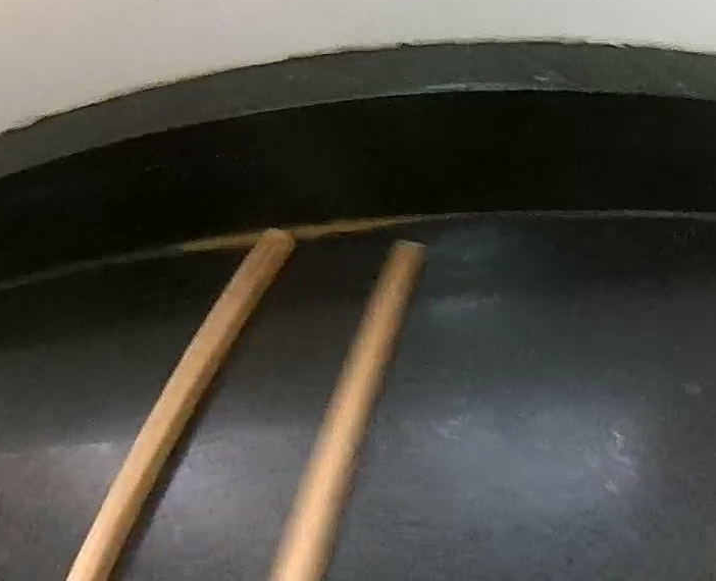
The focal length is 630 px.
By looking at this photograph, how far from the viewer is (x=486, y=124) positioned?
14.7cm

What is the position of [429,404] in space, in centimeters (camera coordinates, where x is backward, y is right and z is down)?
(-13.8, 1.6, 2.5)

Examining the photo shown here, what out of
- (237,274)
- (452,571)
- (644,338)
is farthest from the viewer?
(237,274)

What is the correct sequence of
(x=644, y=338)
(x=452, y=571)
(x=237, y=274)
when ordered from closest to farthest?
1. (x=452, y=571)
2. (x=644, y=338)
3. (x=237, y=274)

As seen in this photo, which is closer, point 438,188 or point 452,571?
point 452,571

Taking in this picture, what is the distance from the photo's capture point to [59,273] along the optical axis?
0.180 meters

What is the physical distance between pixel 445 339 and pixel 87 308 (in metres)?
0.102

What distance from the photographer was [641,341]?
0.460ft

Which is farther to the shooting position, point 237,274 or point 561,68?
point 237,274

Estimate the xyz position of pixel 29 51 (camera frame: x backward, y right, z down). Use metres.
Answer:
(-0.141, -0.088, -0.068)

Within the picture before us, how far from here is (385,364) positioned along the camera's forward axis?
14.5 centimetres

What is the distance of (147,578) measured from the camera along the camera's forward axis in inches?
4.90

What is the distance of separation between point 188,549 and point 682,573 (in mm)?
109

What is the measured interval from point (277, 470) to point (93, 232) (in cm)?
9.1

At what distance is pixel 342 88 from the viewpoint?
146 millimetres

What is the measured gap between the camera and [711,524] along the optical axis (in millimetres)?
113

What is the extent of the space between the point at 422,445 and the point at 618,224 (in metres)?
0.082

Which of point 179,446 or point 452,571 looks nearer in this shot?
point 452,571

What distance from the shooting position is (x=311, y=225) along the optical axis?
0.566 ft

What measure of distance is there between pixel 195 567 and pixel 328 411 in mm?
46

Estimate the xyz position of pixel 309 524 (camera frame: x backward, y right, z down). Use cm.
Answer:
(-12.4, -1.1, 4.8)

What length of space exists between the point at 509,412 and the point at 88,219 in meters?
0.126

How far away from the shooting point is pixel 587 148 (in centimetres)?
15.0
